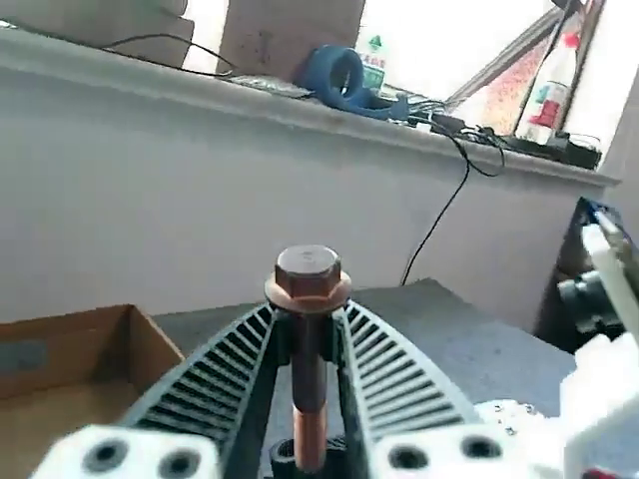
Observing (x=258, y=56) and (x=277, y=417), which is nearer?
(x=277, y=417)

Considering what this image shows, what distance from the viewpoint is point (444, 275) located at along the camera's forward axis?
80.1cm

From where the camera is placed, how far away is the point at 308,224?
57.6 cm

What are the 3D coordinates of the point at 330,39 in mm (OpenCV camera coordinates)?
(13, -244, 550)

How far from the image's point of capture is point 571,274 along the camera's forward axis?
3.688ft

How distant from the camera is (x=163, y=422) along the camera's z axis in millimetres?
80

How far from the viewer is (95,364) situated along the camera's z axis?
358mm

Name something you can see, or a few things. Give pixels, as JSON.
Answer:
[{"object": "bolt", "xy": [308, 280]}]

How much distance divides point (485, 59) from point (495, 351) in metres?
0.965

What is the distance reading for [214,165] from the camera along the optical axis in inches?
18.61

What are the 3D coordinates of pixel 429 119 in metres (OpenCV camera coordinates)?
(0.165, -0.182, 0.680)

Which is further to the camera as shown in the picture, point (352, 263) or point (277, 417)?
point (352, 263)

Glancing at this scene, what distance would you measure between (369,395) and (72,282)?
415 millimetres

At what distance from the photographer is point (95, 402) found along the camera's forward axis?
33.8 cm

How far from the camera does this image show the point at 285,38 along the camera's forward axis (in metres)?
0.516

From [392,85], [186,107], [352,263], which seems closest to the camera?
[186,107]

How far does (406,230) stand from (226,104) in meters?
0.362

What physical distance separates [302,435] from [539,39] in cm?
130.2
